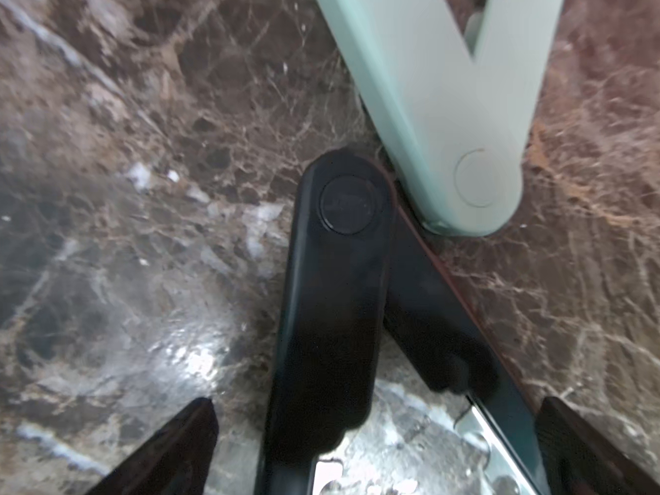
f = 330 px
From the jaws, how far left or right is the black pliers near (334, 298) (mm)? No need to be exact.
Around 11 millimeters to the left.

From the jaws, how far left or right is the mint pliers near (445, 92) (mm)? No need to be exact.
Around 22 millimeters to the right.

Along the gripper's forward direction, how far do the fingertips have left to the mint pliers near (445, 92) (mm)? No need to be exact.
Looks like 45 millimeters.

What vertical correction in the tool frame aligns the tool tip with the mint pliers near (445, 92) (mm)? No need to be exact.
76 millimeters up in the wrist view.

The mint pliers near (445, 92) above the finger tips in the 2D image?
Yes.

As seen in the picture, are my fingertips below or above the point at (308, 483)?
In the picture, the fingertips are above the point at (308, 483).

